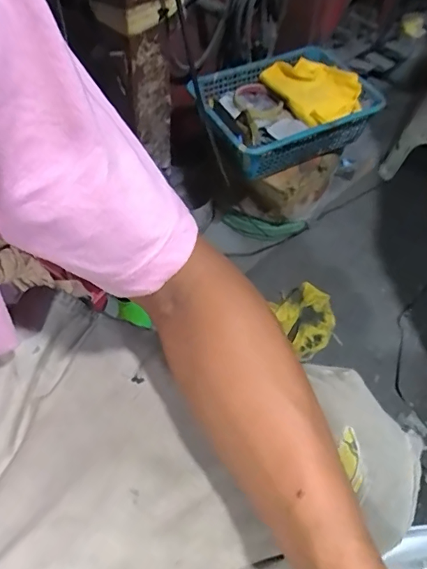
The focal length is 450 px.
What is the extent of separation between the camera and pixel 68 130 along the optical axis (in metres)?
0.217

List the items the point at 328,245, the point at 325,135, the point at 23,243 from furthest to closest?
1. the point at 328,245
2. the point at 325,135
3. the point at 23,243

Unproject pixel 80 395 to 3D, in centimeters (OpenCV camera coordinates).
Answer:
(-10.1, 8.4, 34.6)

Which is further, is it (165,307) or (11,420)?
(11,420)

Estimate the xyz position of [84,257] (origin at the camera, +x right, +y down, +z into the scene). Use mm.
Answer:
(-72, -15, 252)

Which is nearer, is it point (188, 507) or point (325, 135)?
point (188, 507)

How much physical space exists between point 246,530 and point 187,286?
0.158m

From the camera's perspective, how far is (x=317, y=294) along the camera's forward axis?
0.864 m

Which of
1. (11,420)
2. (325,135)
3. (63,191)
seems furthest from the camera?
(325,135)

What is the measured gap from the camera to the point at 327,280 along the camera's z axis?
94.3 cm

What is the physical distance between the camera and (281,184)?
2.744ft

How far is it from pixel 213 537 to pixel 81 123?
9.88 inches

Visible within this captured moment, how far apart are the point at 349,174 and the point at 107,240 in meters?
1.006

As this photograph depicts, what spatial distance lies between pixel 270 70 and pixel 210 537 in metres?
0.849

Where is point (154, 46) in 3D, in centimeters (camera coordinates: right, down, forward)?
(-5.7, -23.1, 43.9)

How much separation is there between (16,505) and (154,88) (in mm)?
406

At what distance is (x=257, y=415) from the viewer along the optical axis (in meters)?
0.250

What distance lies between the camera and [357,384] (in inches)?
13.14

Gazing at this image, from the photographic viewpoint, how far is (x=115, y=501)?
0.956 feet

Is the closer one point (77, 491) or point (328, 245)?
point (77, 491)

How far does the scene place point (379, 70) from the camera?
1352 mm

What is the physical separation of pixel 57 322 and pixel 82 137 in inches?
7.43

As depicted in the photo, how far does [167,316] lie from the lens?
30.1cm
